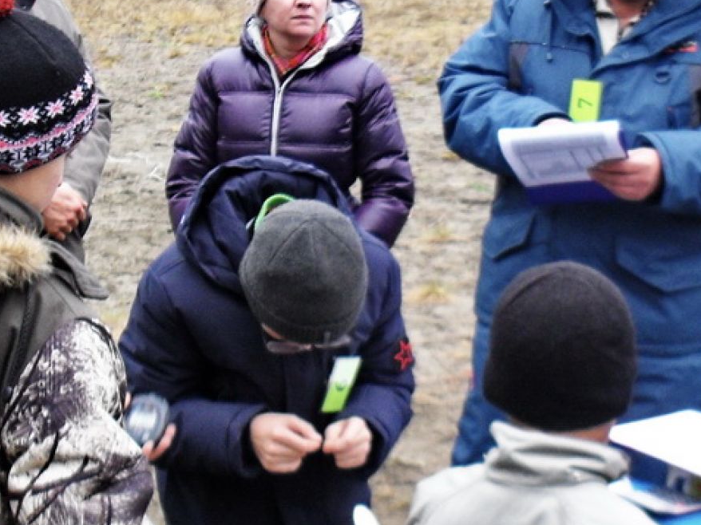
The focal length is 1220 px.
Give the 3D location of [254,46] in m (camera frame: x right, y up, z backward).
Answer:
(-0.28, 0.64, -3.68)

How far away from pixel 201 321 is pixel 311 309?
0.32 metres

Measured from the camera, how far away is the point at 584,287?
5.34 feet

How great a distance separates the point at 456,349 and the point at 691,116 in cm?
323

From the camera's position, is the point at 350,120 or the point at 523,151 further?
the point at 350,120

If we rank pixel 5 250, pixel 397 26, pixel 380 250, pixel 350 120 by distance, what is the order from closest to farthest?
pixel 5 250, pixel 380 250, pixel 350 120, pixel 397 26

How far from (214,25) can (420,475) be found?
39.6 ft

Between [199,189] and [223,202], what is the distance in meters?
0.06

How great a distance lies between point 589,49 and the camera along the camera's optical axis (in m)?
3.01

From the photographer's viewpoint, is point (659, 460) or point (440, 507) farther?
point (659, 460)

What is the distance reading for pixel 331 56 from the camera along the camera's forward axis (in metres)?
3.65

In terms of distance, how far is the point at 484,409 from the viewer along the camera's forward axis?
121 inches

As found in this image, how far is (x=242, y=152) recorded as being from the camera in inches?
142

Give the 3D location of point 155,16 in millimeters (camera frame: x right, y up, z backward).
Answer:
(-2659, 3386, -17375)

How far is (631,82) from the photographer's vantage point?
2.93 meters

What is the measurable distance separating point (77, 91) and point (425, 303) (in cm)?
500

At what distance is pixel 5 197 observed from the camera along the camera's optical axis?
1.72 m

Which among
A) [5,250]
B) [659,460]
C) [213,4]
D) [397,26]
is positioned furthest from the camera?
[213,4]

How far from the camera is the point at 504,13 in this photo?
3.18 metres

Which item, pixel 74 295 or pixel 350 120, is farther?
pixel 350 120

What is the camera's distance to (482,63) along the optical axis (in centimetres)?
317

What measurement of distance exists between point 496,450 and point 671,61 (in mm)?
1614

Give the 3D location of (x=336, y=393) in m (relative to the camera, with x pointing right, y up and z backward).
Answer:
(-0.03, -0.26, -2.44)
